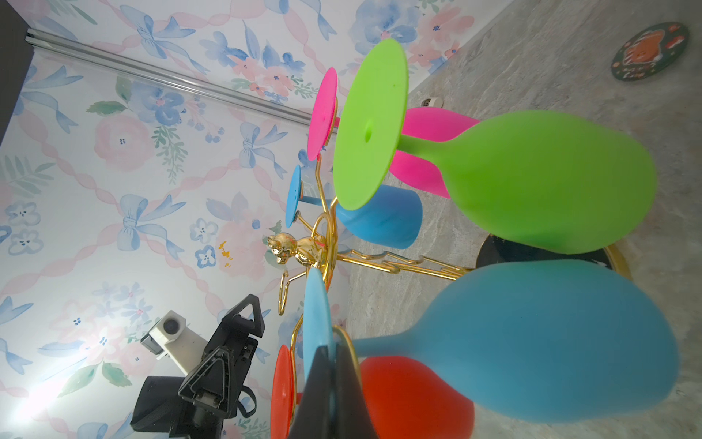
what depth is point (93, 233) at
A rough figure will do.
0.63m
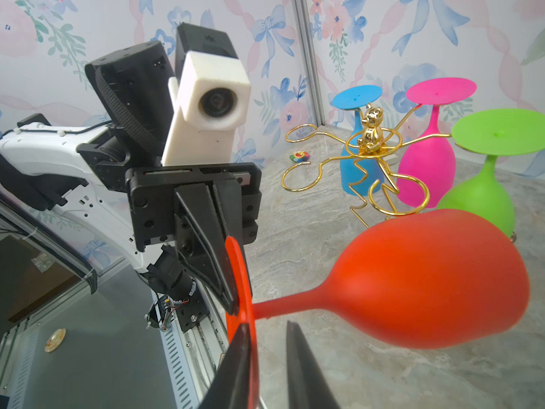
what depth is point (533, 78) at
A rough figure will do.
0.46m
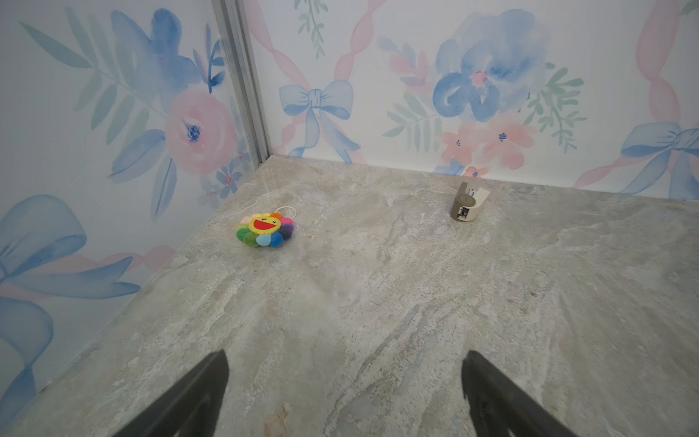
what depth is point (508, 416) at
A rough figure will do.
0.07m
